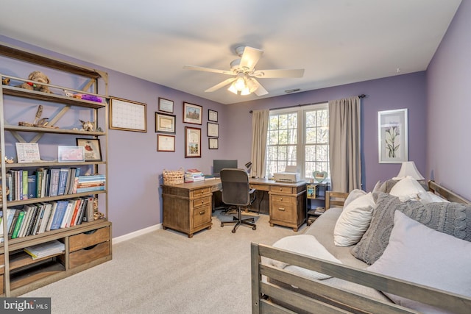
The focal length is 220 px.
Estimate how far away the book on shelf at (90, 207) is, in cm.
251.2
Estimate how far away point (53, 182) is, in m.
2.260
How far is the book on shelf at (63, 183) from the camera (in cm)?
231.4
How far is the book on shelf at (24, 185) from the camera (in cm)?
208.2
